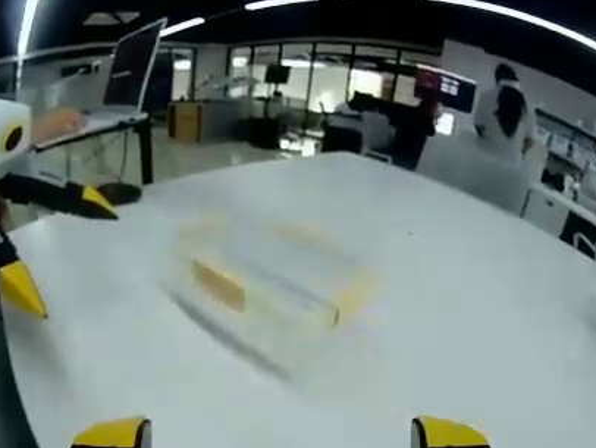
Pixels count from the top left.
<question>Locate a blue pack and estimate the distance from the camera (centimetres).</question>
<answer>I don't see the blue pack anywhere in the frame.</answer>
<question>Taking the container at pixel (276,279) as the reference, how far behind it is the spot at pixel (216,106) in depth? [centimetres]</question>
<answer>by 435.4 cm</answer>
